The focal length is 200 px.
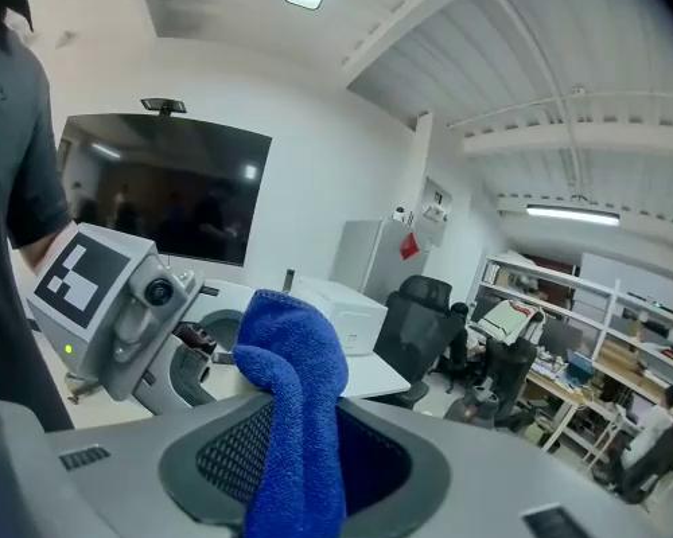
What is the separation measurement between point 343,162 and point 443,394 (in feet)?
8.757

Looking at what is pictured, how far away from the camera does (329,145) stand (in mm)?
1627

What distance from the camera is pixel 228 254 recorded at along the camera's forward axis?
0.960m

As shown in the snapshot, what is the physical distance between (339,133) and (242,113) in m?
0.806

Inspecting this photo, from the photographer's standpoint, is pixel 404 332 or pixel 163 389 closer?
pixel 163 389

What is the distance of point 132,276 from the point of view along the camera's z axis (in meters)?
0.087

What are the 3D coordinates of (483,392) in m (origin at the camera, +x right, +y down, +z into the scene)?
(0.405, 0.311, 0.433)

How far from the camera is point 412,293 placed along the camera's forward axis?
4.197ft

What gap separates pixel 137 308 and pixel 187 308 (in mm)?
32

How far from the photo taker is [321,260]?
1.779 m

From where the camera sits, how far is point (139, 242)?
10.1 cm

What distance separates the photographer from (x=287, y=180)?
1.531m

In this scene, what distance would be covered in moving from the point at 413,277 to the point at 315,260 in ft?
2.720

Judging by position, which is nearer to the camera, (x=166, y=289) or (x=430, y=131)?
(x=166, y=289)

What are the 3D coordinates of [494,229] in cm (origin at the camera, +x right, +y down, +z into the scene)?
(264.8, -71.4, 305.9)

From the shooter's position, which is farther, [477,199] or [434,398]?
[477,199]

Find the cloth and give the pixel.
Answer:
[295, 409]

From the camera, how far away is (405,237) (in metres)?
1.413
